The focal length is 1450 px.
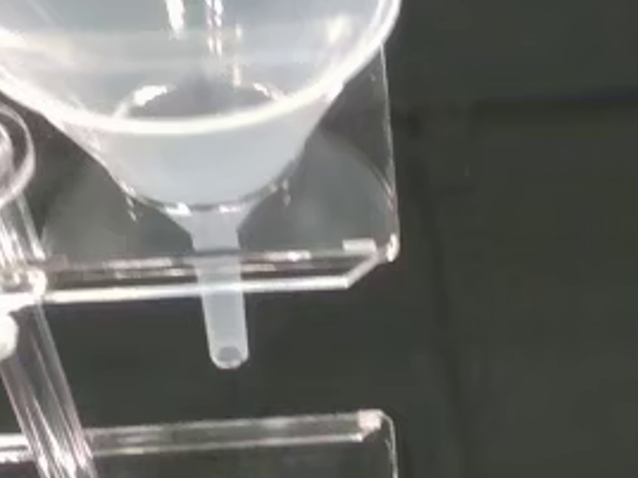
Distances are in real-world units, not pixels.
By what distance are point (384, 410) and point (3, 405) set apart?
134 mm

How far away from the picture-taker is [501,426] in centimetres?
49.5

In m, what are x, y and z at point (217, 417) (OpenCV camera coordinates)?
(-0.035, 0.062, 0.504)

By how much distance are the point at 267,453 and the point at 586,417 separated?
4.35 inches

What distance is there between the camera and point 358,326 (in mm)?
528

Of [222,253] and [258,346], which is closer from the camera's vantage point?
[222,253]

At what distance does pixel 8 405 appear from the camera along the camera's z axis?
1.682ft

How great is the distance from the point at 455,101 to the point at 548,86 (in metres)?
0.040

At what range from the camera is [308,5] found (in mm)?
326

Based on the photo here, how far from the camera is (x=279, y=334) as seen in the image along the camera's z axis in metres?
0.528

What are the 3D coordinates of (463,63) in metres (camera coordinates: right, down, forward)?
(0.061, -0.075, 0.622)

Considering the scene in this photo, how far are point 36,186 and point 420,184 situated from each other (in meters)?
0.270

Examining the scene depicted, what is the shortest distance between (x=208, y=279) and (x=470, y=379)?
0.217 metres

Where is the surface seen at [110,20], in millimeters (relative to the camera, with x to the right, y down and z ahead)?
(-46, -48, 328)

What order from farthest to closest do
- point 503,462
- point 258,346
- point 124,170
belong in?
1. point 258,346
2. point 503,462
3. point 124,170

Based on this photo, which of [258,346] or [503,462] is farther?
[258,346]

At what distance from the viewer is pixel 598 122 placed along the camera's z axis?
0.594m

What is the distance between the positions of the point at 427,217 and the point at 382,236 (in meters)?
0.258

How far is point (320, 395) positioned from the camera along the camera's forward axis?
0.508 meters

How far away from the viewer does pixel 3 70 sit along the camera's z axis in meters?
0.288

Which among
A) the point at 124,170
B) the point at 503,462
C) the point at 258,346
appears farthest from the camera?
the point at 258,346

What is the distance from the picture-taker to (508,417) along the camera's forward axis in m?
0.497

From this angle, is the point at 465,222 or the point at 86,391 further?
the point at 465,222
